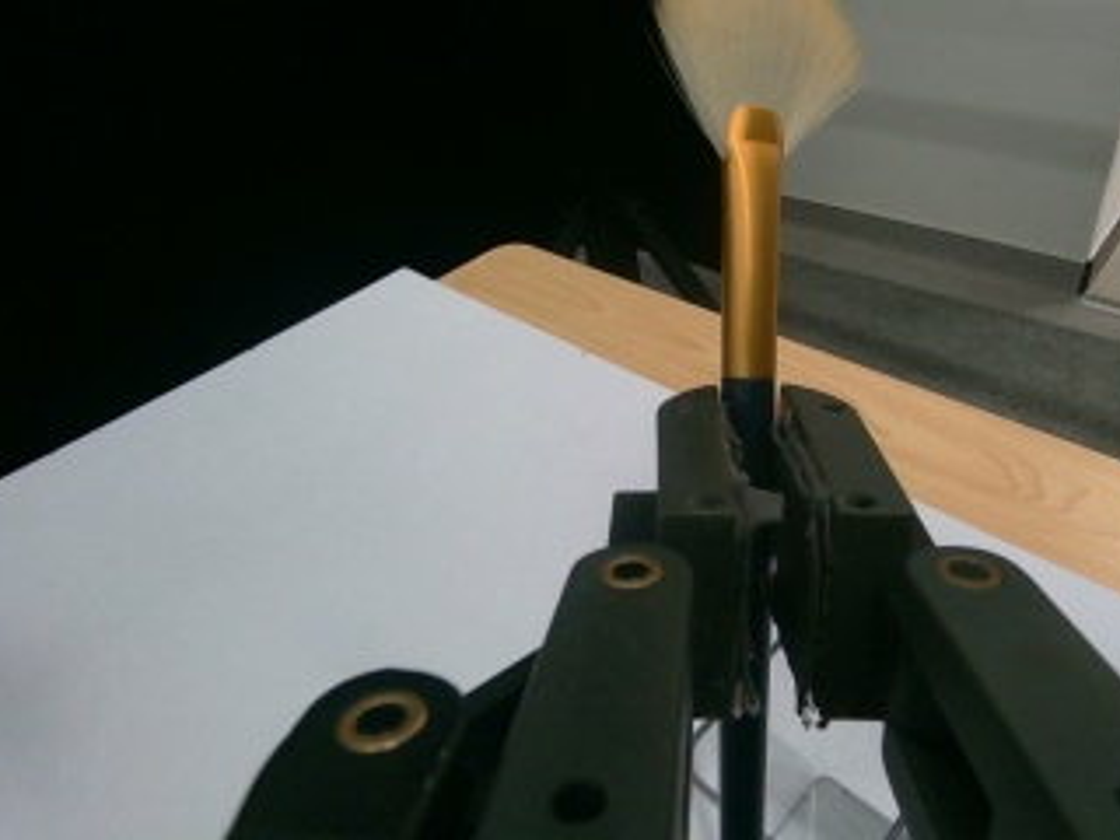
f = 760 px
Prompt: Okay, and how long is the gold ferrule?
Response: 3.4 cm.

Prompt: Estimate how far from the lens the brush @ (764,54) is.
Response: 9.7 cm.

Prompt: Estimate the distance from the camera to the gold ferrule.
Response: 9.5 cm.

